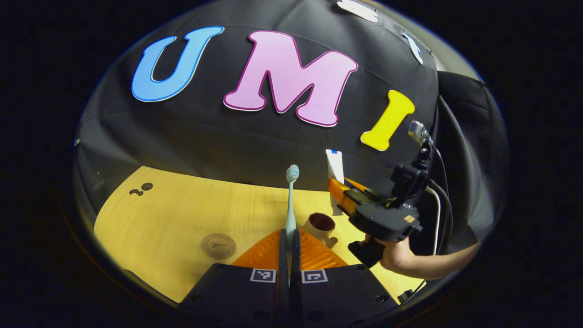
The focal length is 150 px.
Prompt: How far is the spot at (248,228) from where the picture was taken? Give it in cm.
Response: 36.6 centimetres, roughly.

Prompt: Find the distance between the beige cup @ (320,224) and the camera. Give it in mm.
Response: 367 millimetres or so.

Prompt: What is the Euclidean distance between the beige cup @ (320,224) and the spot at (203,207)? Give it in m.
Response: It's about 0.356 metres.

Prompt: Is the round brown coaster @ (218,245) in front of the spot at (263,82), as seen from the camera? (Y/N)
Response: Y

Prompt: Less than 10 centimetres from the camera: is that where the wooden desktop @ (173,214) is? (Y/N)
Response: N

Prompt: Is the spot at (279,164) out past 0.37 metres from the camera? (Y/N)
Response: Y

